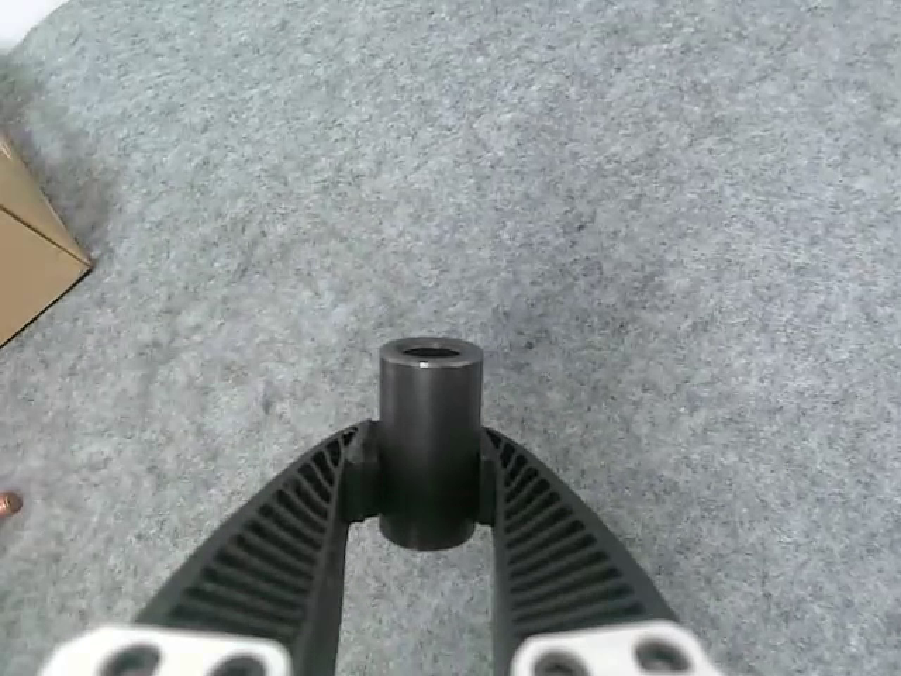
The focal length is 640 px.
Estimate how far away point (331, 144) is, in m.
0.306
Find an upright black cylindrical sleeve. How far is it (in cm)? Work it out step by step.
Location: (430, 402)
Endpoints: (430, 337), (430, 549)
Size in the image = 549 - 337 = 212 px
Actual size ~ 4.3 cm
Depth = focal length * actual size / size in the image = 640 * 4.3 / 212 = 13.0 cm
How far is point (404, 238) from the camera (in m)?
0.274
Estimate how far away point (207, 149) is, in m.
0.322
